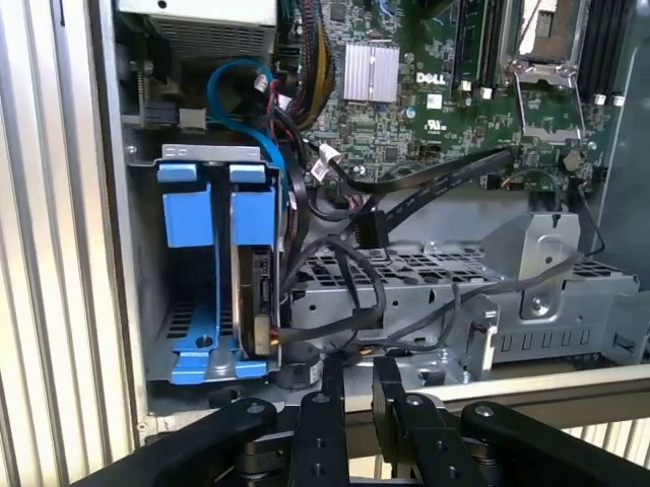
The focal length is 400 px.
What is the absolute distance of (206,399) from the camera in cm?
20.9

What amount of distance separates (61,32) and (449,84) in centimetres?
30.3

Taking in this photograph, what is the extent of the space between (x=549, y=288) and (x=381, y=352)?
0.147 metres

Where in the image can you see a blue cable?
(212, 89)

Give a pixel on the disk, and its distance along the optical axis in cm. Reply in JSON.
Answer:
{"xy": [254, 238], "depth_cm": 19.8}

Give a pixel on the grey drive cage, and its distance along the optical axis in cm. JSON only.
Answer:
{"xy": [406, 309], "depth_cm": 29.3}

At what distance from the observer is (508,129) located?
359 mm

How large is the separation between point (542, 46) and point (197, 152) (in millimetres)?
321

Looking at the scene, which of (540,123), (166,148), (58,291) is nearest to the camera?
(166,148)

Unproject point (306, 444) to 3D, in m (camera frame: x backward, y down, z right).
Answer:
(-0.086, 0.043, -0.004)

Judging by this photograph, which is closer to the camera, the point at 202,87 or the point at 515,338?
the point at 202,87

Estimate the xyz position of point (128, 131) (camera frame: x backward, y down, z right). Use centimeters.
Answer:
(-17.5, -5.1, -8.7)

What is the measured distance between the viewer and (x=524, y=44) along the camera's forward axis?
0.339 metres

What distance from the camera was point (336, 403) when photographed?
0.109m

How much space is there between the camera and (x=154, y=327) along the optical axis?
0.238 m

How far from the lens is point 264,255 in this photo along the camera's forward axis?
0.208 meters

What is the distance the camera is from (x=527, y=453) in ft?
0.289

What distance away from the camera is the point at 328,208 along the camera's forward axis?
13.70 inches

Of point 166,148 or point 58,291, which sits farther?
point 58,291

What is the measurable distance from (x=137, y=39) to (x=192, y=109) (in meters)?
0.048
